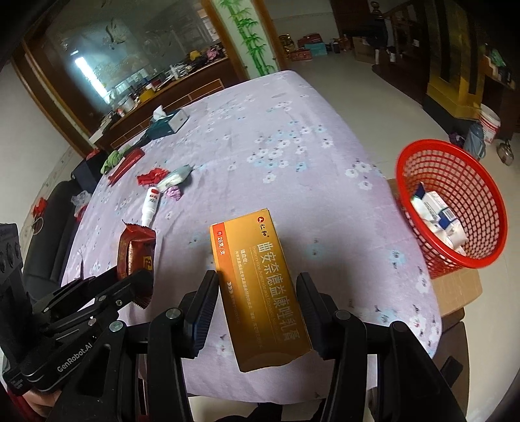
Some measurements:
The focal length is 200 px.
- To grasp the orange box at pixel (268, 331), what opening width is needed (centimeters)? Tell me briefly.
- 4.4 cm wide.
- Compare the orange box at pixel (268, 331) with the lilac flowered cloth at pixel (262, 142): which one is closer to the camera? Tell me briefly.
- The orange box, I think.
